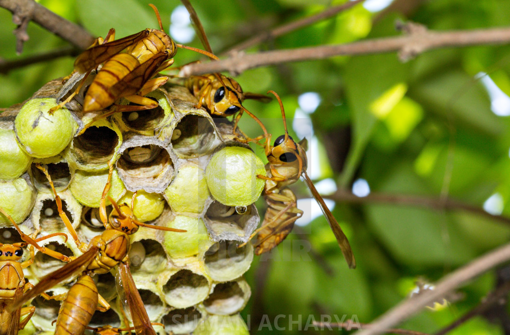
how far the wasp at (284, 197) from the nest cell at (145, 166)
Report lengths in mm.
21 millimetres
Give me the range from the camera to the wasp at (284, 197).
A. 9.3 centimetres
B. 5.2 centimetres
A.
